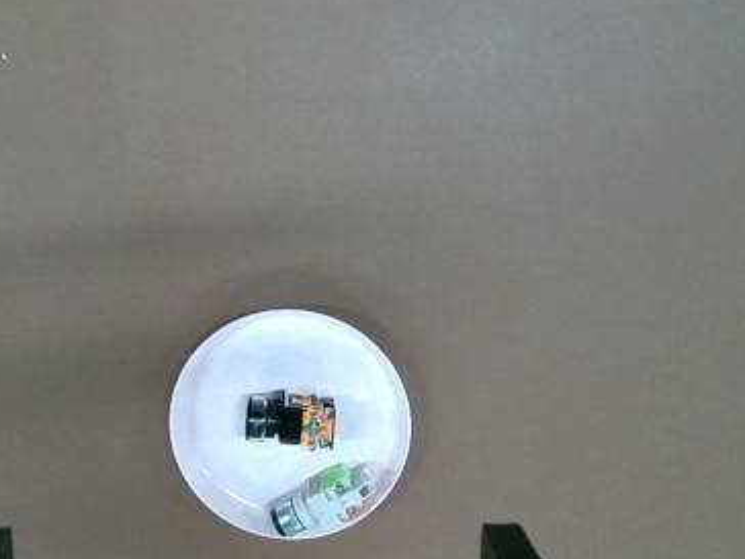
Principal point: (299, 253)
Q1. so where's the small green-and-silver component relative to the camera? x, y, z please, in inches, axes x forward, y left, z up.
A1. (23.3, -0.7, -7.3)

Q2. Where would the orange switch be in the camera's coordinate system (x forward, y left, z up)? Give x, y, z in inches.
A2. (23.2, 0.1, -4.8)

